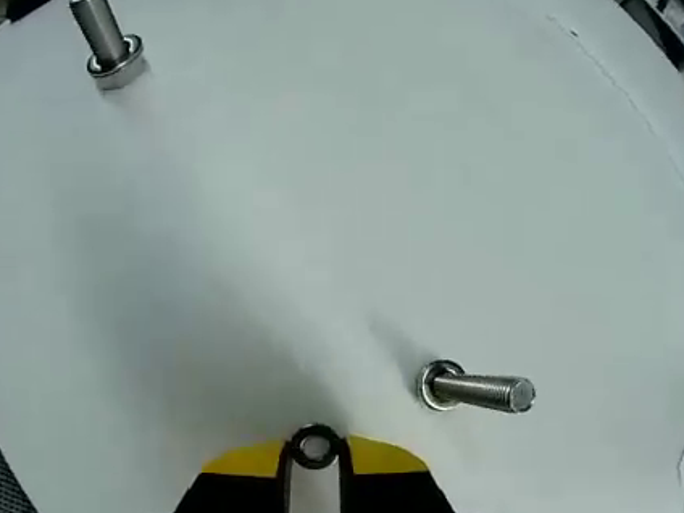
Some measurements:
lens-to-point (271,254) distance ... 138 millimeters
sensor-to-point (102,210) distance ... 133 millimeters
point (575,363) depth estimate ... 144 millimeters
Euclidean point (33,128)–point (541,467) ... 356 millimeters
